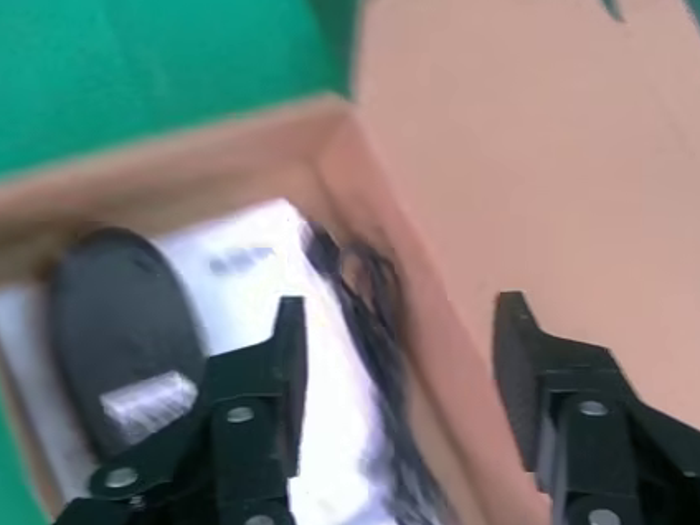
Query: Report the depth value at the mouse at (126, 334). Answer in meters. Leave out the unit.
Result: 0.290
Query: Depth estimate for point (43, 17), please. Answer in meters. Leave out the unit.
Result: 0.368
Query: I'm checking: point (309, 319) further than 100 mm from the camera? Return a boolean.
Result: True
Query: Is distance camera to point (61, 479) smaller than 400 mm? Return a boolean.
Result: True
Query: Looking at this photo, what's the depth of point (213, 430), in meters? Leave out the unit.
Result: 0.112
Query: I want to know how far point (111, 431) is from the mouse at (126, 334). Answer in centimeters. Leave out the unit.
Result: 3.9
